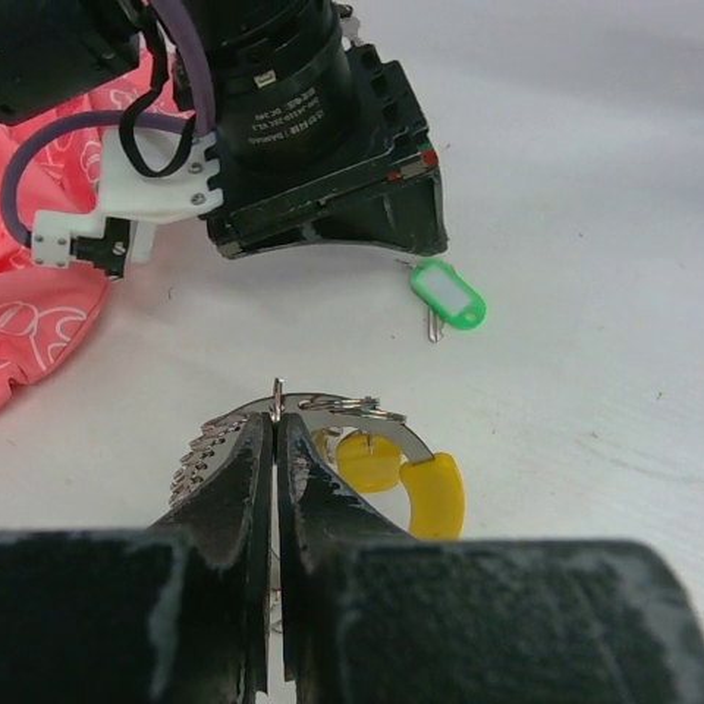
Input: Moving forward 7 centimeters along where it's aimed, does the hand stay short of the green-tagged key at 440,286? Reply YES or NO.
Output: YES.
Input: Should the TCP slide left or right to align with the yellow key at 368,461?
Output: Right.
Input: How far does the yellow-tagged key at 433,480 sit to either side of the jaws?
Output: 4.6 centimeters to the right.
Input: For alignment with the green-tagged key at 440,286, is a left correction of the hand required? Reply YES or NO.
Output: NO.
